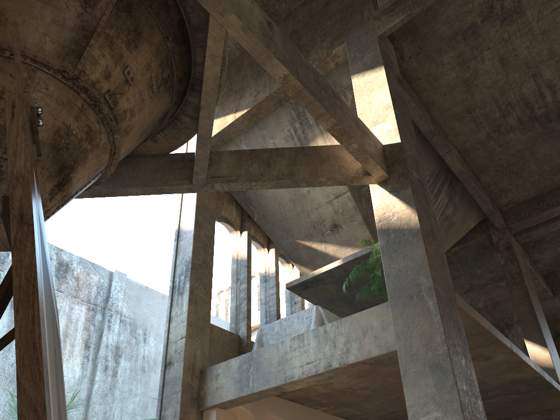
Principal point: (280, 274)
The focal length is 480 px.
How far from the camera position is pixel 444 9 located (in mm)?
8544

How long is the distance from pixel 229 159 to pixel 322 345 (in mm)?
3065

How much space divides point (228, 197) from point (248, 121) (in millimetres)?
1824

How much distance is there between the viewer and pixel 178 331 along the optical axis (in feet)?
28.9

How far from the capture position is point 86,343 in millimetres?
46685

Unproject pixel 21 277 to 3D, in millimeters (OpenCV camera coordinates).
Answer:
(-281, 3, 521)

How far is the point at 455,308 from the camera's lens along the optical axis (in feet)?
20.0

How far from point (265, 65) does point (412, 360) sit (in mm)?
3698

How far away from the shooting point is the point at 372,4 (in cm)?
880

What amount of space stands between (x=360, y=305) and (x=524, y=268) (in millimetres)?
5124

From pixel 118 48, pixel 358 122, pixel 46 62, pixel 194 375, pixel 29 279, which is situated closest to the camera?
pixel 29 279

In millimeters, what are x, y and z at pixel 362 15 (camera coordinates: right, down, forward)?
(1528, -4784, 8864)

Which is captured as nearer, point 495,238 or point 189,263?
point 189,263

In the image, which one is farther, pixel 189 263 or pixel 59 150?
pixel 189 263

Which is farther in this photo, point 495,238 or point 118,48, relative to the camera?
point 495,238

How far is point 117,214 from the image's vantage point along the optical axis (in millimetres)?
26091

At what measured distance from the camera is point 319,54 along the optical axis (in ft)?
30.6

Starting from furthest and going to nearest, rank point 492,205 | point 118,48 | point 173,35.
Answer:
1. point 492,205
2. point 173,35
3. point 118,48

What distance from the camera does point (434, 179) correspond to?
38.6 ft

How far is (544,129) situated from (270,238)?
6.82 m

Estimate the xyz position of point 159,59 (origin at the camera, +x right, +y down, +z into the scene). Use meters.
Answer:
(-1.33, -2.37, 5.29)

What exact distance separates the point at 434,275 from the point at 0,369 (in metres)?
45.2

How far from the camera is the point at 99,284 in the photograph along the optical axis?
162ft
